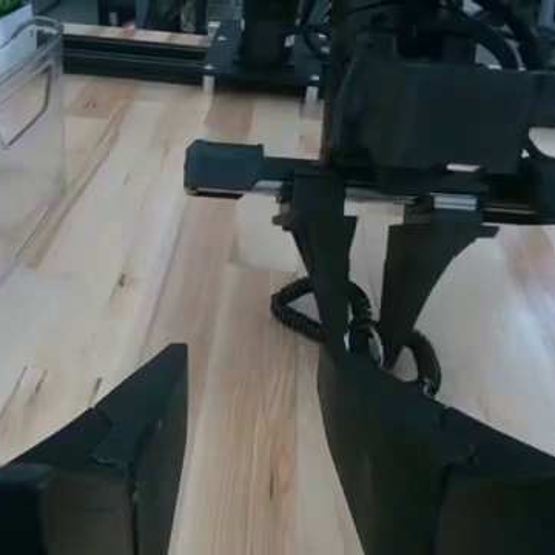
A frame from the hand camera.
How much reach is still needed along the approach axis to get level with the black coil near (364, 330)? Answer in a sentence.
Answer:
Along the tool axis, the black coil near (364, 330) sits beyond the tool tip by 138 millimetres.
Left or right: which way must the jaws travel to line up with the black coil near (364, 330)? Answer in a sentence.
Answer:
Measured against the claw, the black coil near (364, 330) lies right.
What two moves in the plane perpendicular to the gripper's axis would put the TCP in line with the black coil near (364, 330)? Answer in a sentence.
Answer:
The alignment correction needed for the black coil near (364, 330) in the gripper's frame is 69 millimetres right and 56 millimetres down.
